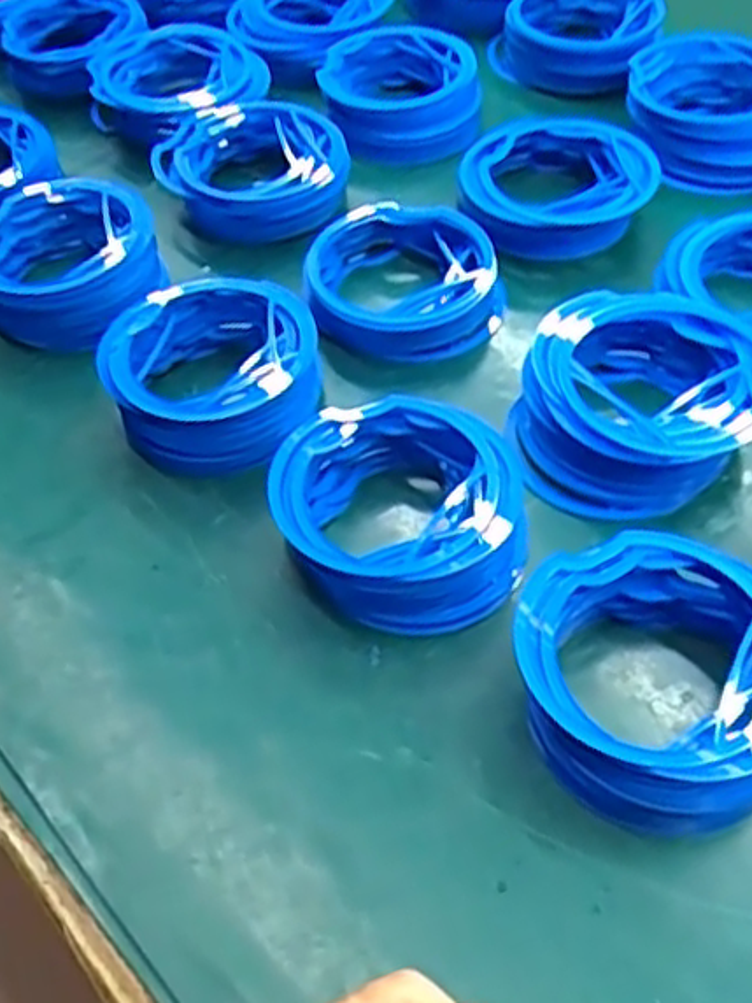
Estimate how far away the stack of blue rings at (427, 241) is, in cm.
53.5
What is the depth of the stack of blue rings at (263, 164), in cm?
60.3
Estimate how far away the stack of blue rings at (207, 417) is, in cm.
48.8
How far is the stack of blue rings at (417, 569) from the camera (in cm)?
43.3
